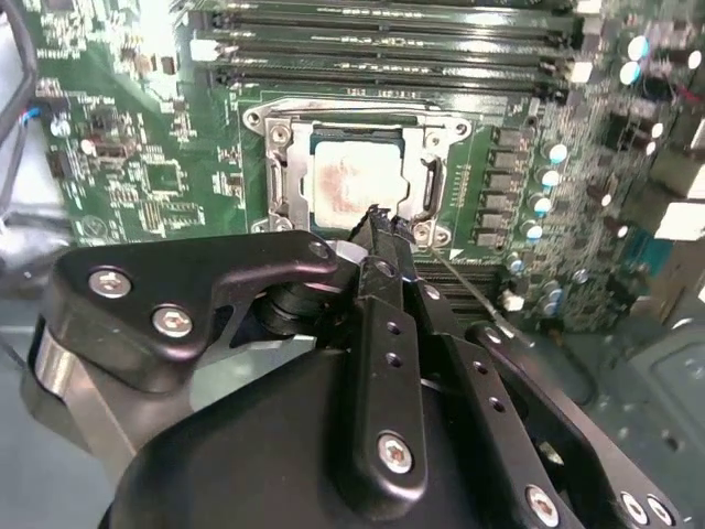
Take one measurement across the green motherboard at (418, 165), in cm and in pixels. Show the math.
True size ~ 28.4 cm
Edge pixels: (49, 165), (651, 165)
Apparent size = 651 - 49 = 602 px
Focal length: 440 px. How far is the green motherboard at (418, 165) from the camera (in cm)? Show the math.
Distance = focal length * true size / apparent size = 440 * 28.4 / 602 = 20.8 cm
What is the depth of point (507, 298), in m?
0.230
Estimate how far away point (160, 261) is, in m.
0.079
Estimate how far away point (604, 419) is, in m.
0.211
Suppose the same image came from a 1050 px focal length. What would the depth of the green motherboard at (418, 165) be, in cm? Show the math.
Distance = focal length * true size / apparent size = 1050 * 28.4 / 602 = 49.5 cm
